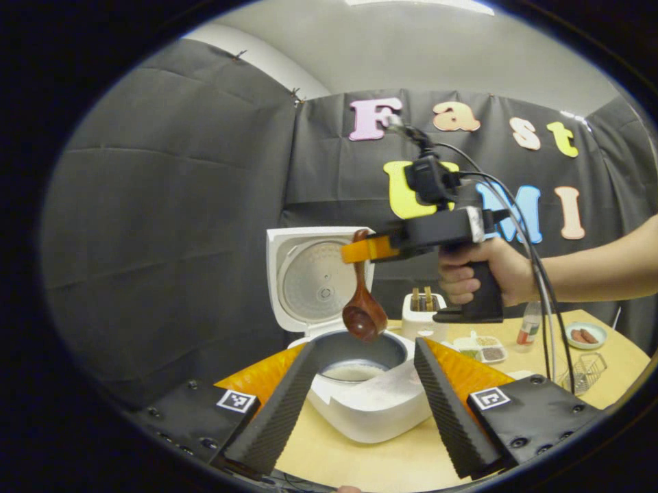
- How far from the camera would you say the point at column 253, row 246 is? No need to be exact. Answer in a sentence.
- The camera sees the point at column 253, row 246 at a depth of 38 in.
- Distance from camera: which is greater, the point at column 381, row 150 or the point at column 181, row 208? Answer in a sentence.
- For the point at column 381, row 150 versus the point at column 181, row 208, the deeper object is the point at column 381, row 150.
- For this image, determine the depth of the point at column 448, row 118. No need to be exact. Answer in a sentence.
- Seen from the camera, the point at column 448, row 118 lies at a depth of 33 in.
